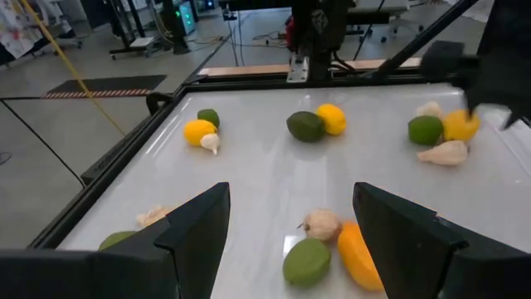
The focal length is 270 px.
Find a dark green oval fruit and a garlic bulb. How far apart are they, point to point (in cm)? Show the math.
Dark green oval fruit: at (304, 123), depth ≈ 48.0 cm
Garlic bulb: at (449, 154), depth ≈ 40.1 cm
Offset in the image plane ≈ 21.4 cm
Depth offset = 48.0 − 40.1 = 7.9 cm
Straight-line distance = √(offset in the image plane² + depth offset²) = √(21.4² + 7.9²) = 22.8 cm
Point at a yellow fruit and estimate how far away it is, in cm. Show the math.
Pixel: (328, 112)
Edge pixels: (324, 104), (340, 132)
Size in the image = √((340 − 324)² + (132 − 104)²) = 32 px
Real size ≈ 6.2 cm
Depth = focal length × real size ÷ size in the image = 270 × 6.2 ÷ 32 = 52.3 cm
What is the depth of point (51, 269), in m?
0.035
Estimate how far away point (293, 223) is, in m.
0.364
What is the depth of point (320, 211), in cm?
32.8
